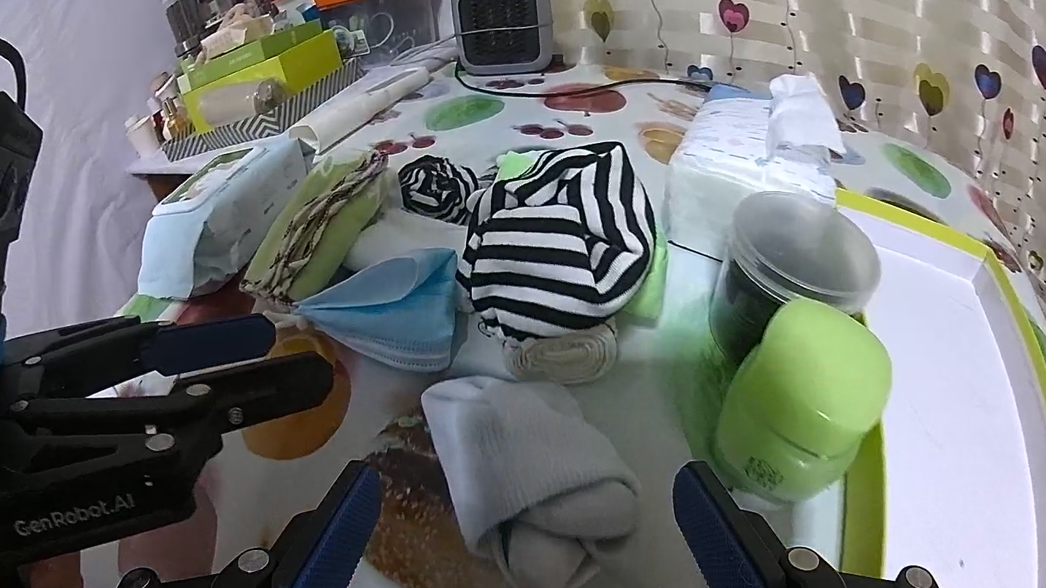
Prompt: To shift the view from the tissue pack at (753, 153) toward the small heater at (500, 25), should the camera pan left or right?
Response: Left.

Prompt: Seen from behind a backlit sign showing this photo, does the small heater at (500, 25) appear to the right or left of the tissue pack at (753, 153)?
Response: Right.

Prompt: Which of the green-capped bottle at (795, 407) or the small heater at (500, 25) would a wiper moving downward from the image's top border reach sooner?
Response: The small heater.

